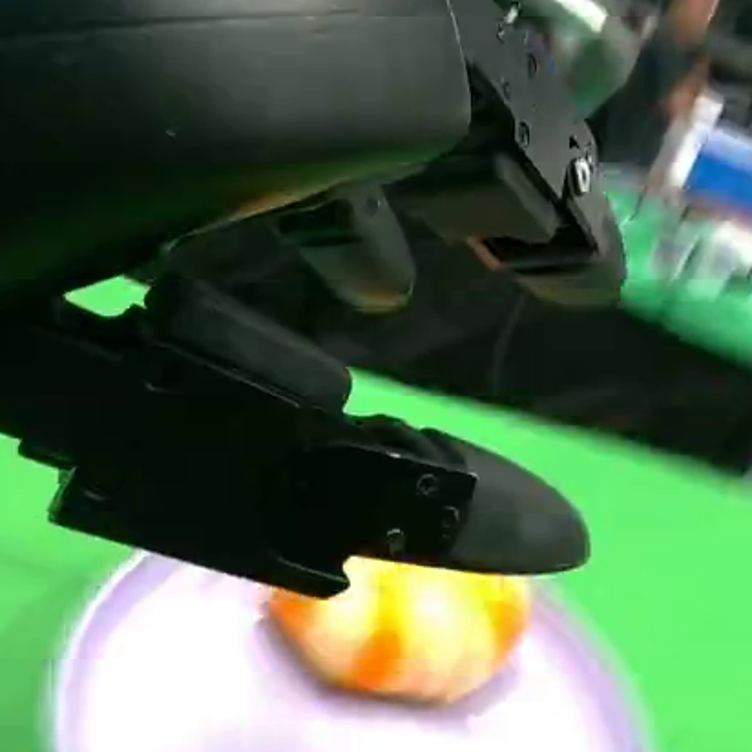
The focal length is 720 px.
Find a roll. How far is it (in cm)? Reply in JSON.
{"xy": [406, 628], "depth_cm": 24.8}
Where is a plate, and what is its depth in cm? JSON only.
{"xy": [112, 687], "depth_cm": 22.0}
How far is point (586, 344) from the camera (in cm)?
89.9
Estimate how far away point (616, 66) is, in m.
1.448
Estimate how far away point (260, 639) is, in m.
0.262
